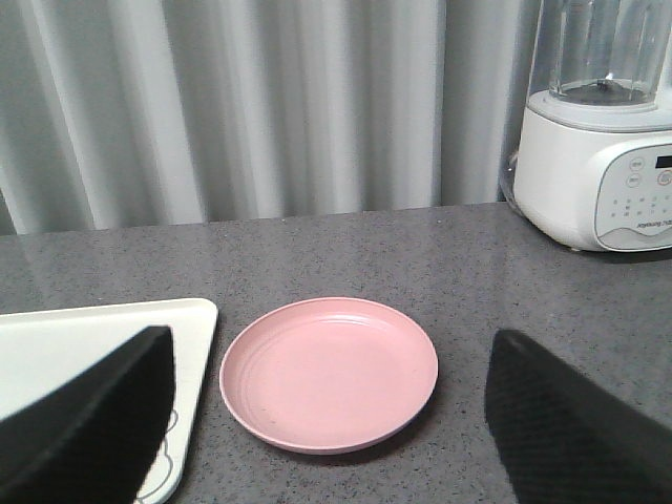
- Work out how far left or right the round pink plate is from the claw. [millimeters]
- Around 6 millimeters left.
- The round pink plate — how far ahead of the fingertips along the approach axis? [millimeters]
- About 307 millimeters along the axis.
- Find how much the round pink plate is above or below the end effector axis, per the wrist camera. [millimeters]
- Around 225 millimeters down, I think.
